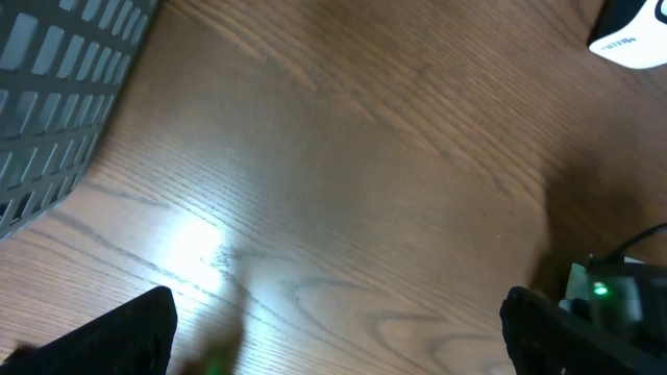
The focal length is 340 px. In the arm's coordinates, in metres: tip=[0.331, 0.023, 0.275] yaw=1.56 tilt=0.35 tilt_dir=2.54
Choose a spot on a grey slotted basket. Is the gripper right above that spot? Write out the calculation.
Grey slotted basket: pixel (70, 40)
Spot straight below the gripper: (283, 175)
Gap right in the image ~ -0.126 m
Gap up in the image ~ 0.100 m
Image right, in the arm's axes = (cos(yaw), sin(yaw)) = (cos(1.56), sin(1.56)) = (0.011, 1.000)
Image up, in the arm's axes = (-sin(yaw), cos(yaw)) = (-1.000, 0.011)
Move = gap right * image right + gap up * image up = -0.126 * (0.011, 1.000) + 0.100 * (-1.000, 0.011) = (-0.101, -0.125) m
New position = tip + move = (0.331, 0.023) + (-0.101, -0.125) = (0.230, -0.102) m
Length of the move = sqrt((-0.101)**2 + (-0.125)**2) = 0.161 m
Lined up (within 0.02 m)? 0.161 >= 0.02, so no
